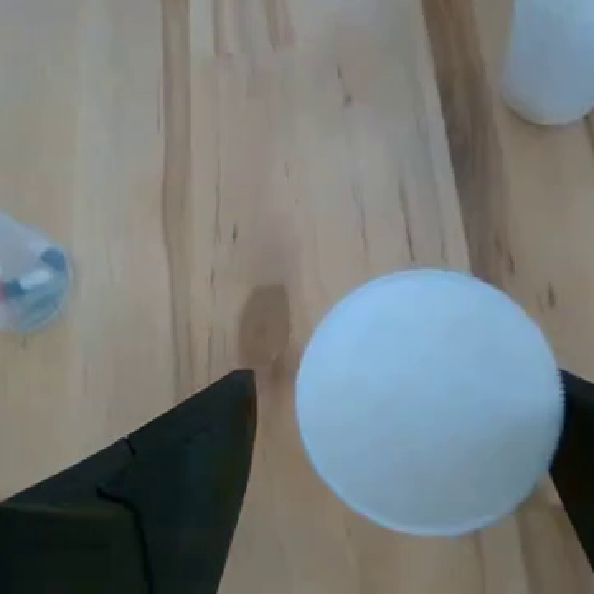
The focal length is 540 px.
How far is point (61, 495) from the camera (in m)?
0.058
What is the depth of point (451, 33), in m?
0.186
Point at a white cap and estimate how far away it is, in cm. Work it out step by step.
Location: (431, 405)
Endpoints: (334, 307), (524, 497)
Size in pixels = √((524 - 334)² + (497 - 307)²) = 269 px
Real size ≈ 4.3 cm
Distance from the camera = focal length × real size / size in pixels = 540 × 4.3 / 269 = 8.6 cm
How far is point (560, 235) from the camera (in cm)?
16.2
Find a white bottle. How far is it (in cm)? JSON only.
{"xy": [570, 33], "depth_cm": 13.5}
